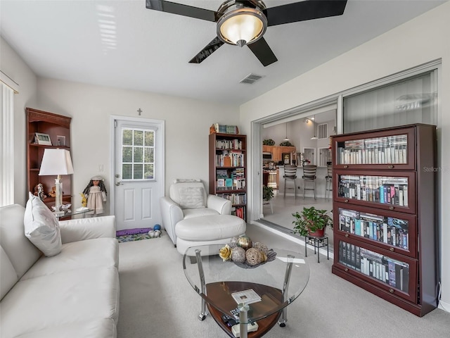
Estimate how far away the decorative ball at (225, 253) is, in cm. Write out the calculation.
Edge pixels: (225, 244), (225, 261)
Real size ≈ 12.8 cm
Size in the image = 261 − 244 = 17 px
Focal length ≈ 210 px
Distance from the camera = focal length × real size / size in the image = 210 × 12.8 / 17 = 158.1 cm
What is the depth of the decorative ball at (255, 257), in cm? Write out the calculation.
Edge pixels: (252, 247), (252, 265)
Real size ≈ 13.2 cm
Size in the image = 265 − 247 = 18 px
Distance from the camera = focal length × real size / size in the image = 210 × 13.2 / 18 = 154.0 cm
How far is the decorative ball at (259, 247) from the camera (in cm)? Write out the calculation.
Edge pixels: (252, 243), (268, 251)
Real size ≈ 13.8 cm
Size in the image = √((268 − 252)² + (251 − 243)²) = 18 px
Distance from the camera = focal length × real size / size in the image = 210 × 13.8 / 18 = 161.0 cm
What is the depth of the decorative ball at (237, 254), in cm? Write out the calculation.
Edge pixels: (238, 246), (238, 263)
Real size ≈ 12.3 cm
Size in the image = 263 − 246 = 17 px
Distance from the camera = focal length × real size / size in the image = 210 × 12.3 / 17 = 151.9 cm
